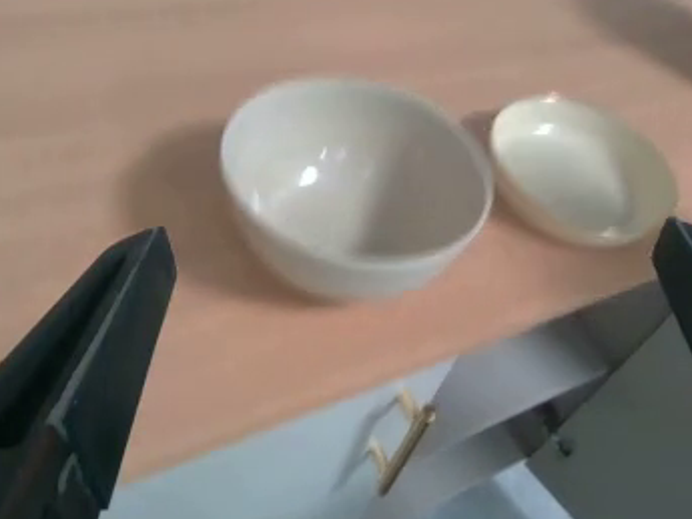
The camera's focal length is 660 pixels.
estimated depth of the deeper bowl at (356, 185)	41.6 centimetres
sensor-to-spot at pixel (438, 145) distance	39.9 centimetres
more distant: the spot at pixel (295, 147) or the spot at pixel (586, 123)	The spot at pixel (586, 123)
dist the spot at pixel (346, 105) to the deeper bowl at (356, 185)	5.0 centimetres
